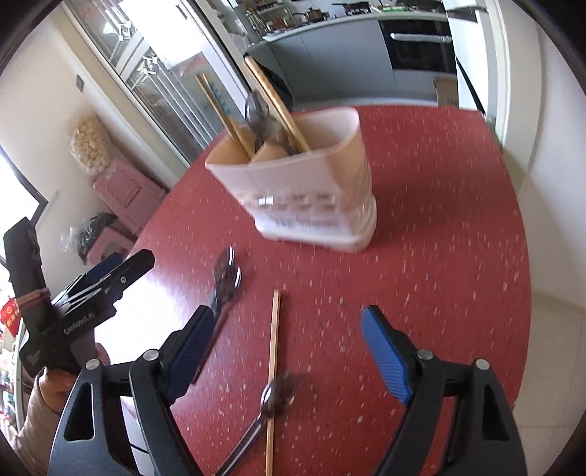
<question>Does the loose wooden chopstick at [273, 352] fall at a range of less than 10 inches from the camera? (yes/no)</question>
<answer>Yes</answer>
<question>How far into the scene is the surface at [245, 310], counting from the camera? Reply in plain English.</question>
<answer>I'd say 10.3 inches.</answer>
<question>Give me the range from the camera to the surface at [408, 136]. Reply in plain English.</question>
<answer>That's 12.3 inches.</answer>
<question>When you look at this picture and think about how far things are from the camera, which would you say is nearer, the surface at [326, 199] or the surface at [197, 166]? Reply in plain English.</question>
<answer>Going with the surface at [326, 199].</answer>
